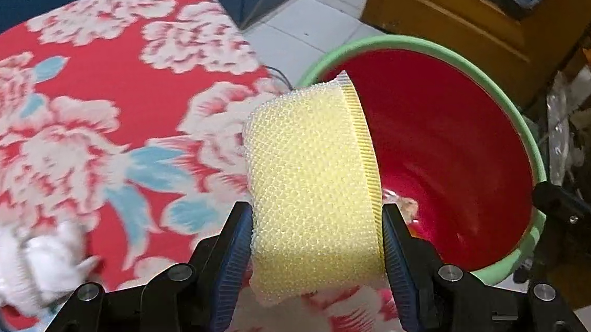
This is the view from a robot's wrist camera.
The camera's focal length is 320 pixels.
Can you estimate how wide the pale yellow sponge actually is? A rough figure will do. Tell me briefly.
Probably around 49 millimetres.
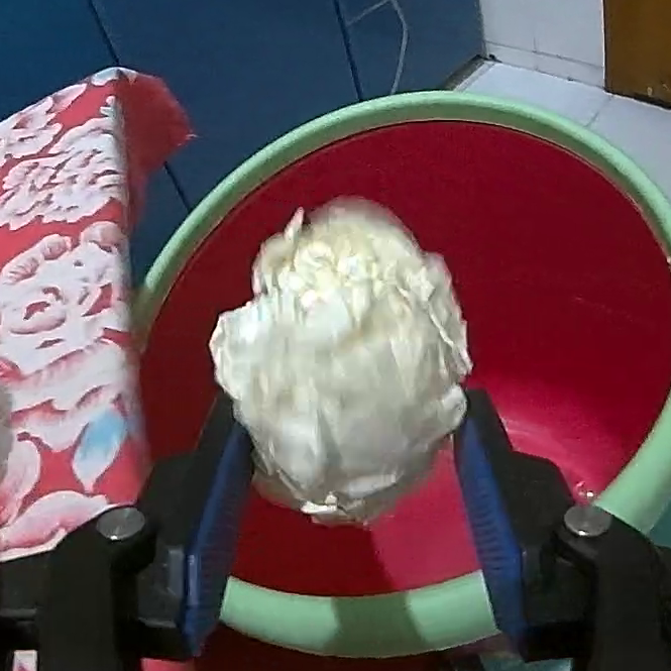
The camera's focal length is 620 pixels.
Can you estimate how wide the tissue at pixel (343,363) actually is? A rough figure will do. Tell me briefly.
Probably around 44 millimetres.
